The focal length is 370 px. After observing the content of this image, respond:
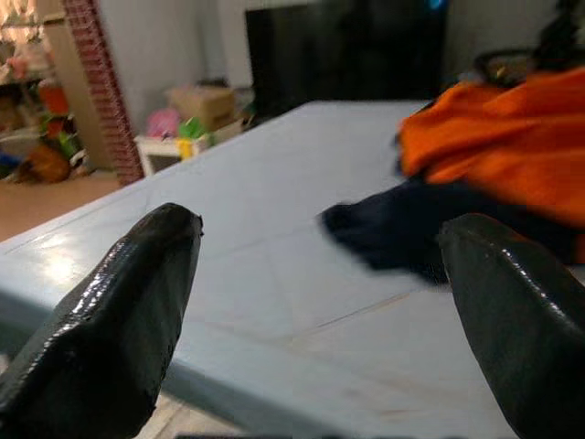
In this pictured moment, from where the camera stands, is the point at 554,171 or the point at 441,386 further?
the point at 554,171

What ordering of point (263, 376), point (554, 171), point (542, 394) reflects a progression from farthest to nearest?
1. point (554, 171)
2. point (263, 376)
3. point (542, 394)

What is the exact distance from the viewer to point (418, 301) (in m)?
0.229

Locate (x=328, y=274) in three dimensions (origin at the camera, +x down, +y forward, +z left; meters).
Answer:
(0.042, 0.264, -0.026)

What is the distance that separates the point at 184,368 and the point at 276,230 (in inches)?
6.04

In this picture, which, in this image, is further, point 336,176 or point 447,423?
point 336,176

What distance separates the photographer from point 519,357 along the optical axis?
6.8 centimetres

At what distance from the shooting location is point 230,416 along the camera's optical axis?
0.628ft

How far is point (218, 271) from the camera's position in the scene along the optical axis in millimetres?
281

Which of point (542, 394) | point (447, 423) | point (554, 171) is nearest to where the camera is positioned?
point (542, 394)

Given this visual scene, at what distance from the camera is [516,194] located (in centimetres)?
24.8

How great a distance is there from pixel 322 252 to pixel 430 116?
0.166 metres

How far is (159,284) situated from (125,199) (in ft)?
1.312

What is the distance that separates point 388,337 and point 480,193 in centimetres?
12.0

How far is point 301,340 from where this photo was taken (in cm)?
21.1

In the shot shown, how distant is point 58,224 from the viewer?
0.386m

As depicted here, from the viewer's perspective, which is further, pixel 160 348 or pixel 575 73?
pixel 575 73

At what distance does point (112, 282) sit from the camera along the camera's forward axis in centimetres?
6.4

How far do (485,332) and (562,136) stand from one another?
0.806 ft

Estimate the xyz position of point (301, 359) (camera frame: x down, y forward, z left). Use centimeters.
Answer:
(7.8, 19.9, -0.5)

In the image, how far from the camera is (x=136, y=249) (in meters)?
0.071

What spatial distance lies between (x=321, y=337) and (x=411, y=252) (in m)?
0.082

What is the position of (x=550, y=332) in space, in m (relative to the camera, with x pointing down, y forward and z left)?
(0.019, 0.061, -0.043)
